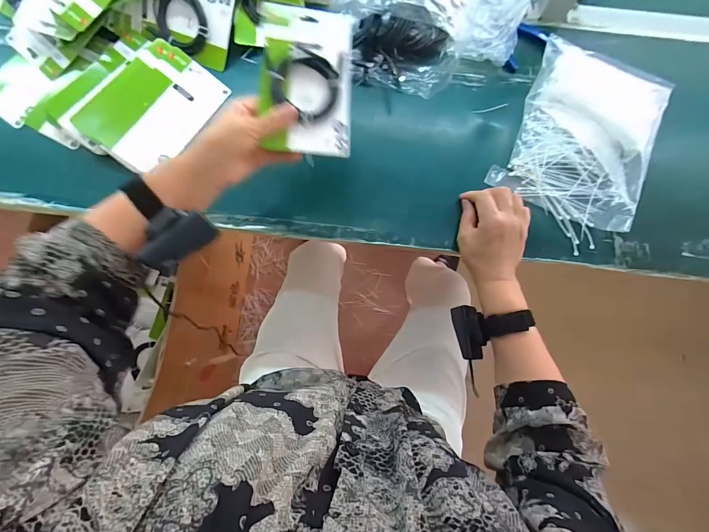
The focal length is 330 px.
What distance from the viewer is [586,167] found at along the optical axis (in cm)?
48.0

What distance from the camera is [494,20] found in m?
0.51

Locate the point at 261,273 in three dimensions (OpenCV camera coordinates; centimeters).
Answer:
(-33.8, 2.7, 120.5)

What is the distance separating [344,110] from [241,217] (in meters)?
0.20

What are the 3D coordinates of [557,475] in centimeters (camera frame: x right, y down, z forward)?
(18.8, 19.4, 30.7)

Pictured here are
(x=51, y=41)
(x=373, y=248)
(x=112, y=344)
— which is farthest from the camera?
(x=373, y=248)

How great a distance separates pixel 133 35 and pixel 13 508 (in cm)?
63.5

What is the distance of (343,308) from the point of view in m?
1.16

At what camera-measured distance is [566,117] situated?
1.592 ft

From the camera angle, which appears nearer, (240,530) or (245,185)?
(240,530)

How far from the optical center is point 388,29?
490 millimetres

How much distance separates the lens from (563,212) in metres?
0.46

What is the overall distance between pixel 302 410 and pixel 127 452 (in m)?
0.12

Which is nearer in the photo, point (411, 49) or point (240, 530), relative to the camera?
point (240, 530)

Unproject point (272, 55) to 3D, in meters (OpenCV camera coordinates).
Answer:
(-0.095, -0.244, 0.384)

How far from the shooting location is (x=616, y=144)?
483 mm

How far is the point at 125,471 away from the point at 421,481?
197 mm

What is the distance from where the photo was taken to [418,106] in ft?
1.78

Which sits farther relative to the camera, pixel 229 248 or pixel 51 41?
pixel 229 248

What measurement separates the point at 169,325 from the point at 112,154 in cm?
36.5

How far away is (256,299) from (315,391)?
3.028 feet

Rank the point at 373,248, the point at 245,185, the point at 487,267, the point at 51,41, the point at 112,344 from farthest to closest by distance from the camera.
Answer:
the point at 373,248
the point at 51,41
the point at 245,185
the point at 487,267
the point at 112,344

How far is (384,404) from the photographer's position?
388 millimetres
